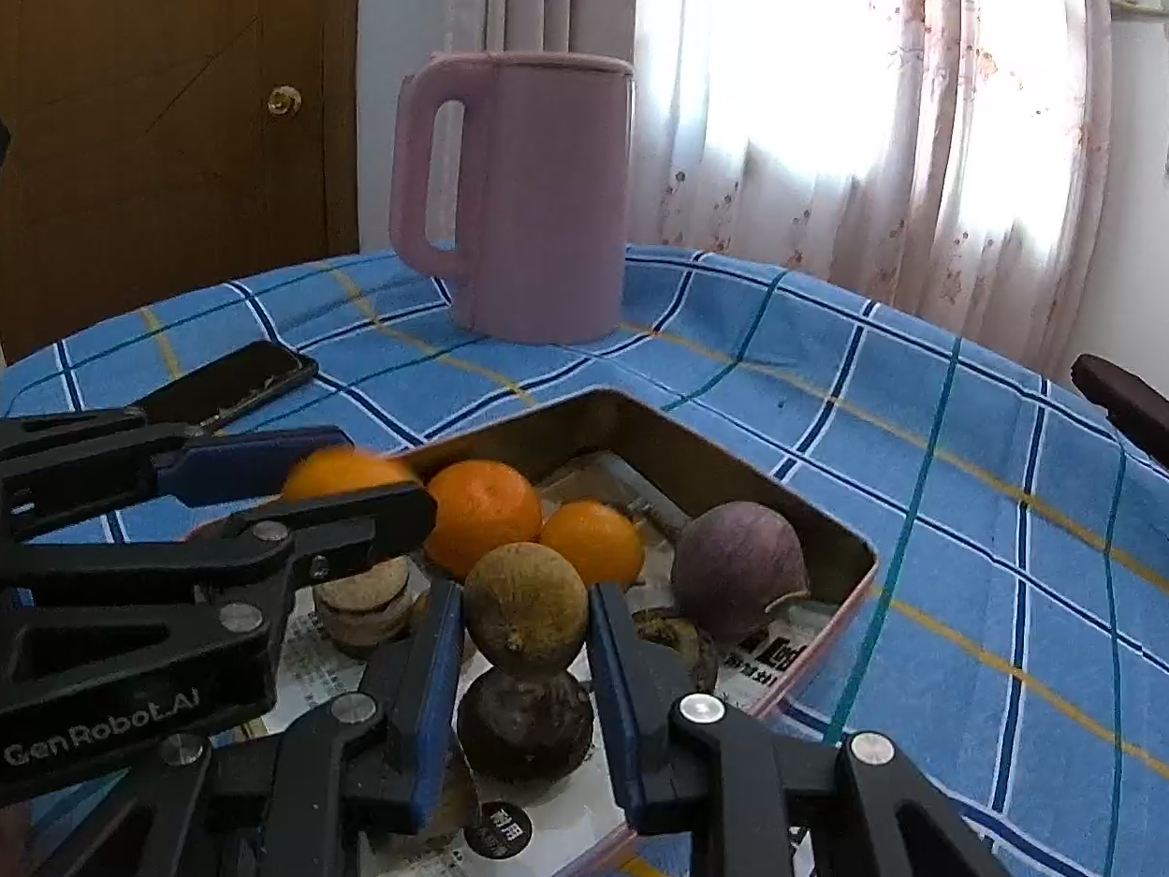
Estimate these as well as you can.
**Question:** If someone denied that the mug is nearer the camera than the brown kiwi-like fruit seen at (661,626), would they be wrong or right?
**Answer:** Right.

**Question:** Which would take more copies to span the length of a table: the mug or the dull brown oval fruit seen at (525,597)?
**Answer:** The dull brown oval fruit.

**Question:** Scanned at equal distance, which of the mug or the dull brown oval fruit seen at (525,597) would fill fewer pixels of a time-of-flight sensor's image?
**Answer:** The dull brown oval fruit.

